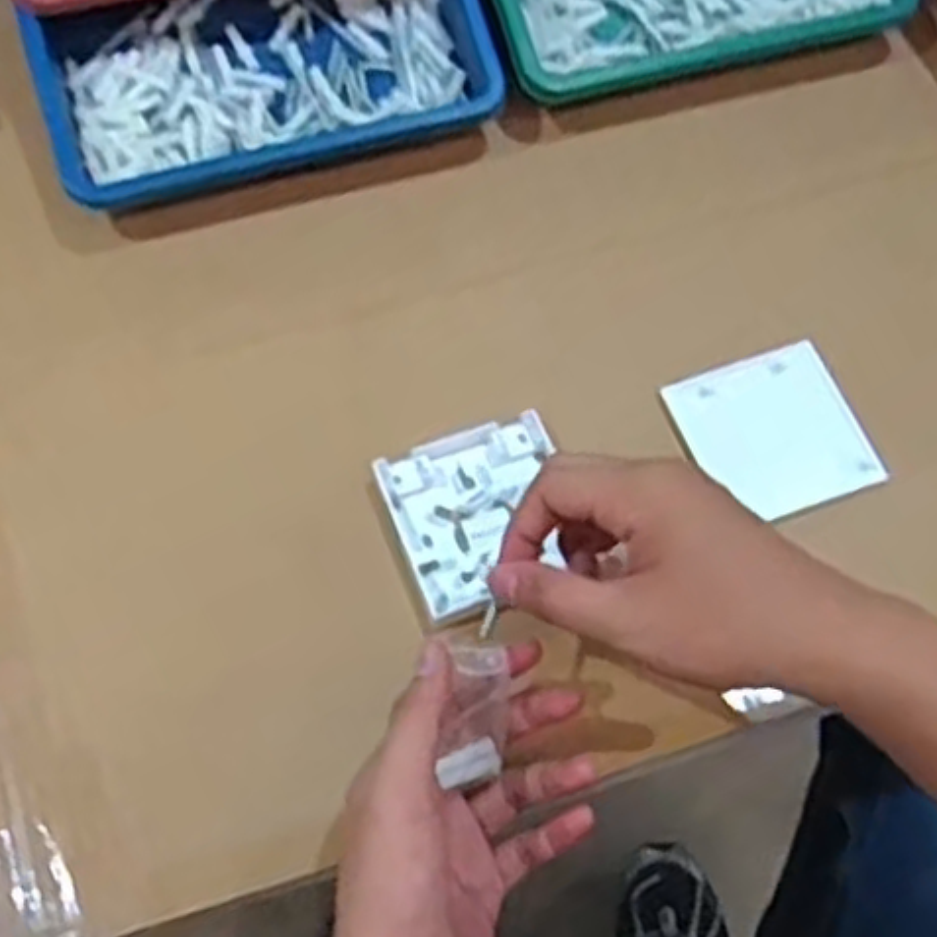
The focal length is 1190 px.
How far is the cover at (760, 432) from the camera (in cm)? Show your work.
Edges: (733, 362), (808, 511)
Actual size ≈ 8.4 cm
Apparent size = √((808 - 733)² + (511 - 362)²) = 167 px
Depth = focal length × actual size / apparent size = 1190 × 8.4 / 167 = 59.9 cm
